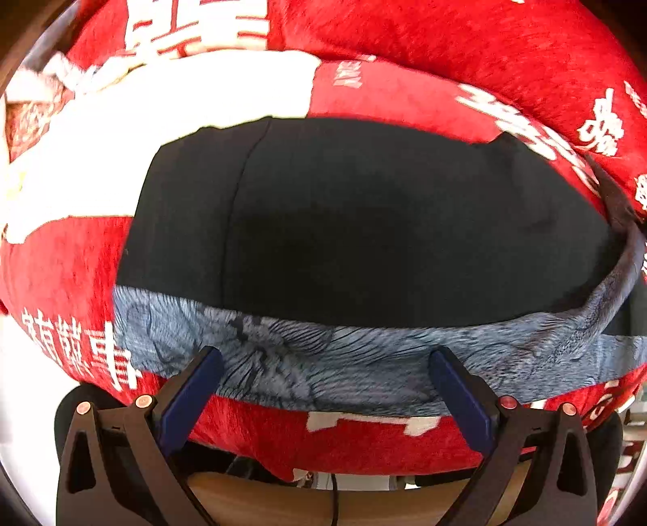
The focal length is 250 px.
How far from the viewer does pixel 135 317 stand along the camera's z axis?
0.12m

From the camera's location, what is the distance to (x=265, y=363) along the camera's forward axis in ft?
0.39

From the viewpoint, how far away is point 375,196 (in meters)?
0.14

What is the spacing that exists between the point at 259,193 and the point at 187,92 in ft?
0.81

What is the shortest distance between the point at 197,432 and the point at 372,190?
0.597ft

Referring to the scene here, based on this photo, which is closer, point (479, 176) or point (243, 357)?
point (243, 357)

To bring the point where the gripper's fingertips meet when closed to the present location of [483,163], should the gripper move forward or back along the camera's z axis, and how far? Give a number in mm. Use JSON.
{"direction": "forward", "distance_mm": 26}

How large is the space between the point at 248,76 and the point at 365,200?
285mm

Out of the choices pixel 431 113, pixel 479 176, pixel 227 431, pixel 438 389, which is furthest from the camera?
pixel 431 113

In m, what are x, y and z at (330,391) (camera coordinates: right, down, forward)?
(0.002, 0.058, 0.118)

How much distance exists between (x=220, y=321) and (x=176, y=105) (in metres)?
0.27

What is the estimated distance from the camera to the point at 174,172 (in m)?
0.15

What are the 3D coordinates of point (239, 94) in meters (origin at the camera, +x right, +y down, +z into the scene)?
(-0.101, -0.214, 0.224)

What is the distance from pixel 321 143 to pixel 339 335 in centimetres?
12.0

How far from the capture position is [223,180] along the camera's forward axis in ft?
0.46

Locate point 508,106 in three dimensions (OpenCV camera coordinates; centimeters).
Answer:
(34.8, -32.6, 29.6)

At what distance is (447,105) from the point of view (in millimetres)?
238

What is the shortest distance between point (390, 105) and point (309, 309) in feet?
0.79

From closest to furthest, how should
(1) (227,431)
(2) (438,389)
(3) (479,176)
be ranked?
(2) (438,389)
(1) (227,431)
(3) (479,176)

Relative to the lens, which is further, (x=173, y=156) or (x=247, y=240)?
(x=173, y=156)

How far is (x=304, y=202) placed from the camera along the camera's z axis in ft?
0.44

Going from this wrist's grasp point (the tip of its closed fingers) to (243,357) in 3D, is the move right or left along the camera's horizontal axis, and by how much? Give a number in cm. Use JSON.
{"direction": "left", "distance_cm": 4.2}

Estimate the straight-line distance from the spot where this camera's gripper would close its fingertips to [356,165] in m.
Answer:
0.10

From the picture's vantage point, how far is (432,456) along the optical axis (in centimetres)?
12.1

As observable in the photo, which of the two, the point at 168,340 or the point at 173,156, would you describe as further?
the point at 173,156

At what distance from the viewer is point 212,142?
0.16 metres

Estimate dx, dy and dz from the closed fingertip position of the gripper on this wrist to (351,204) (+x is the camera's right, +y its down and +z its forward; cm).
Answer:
(1.4, -7.5, 0.3)
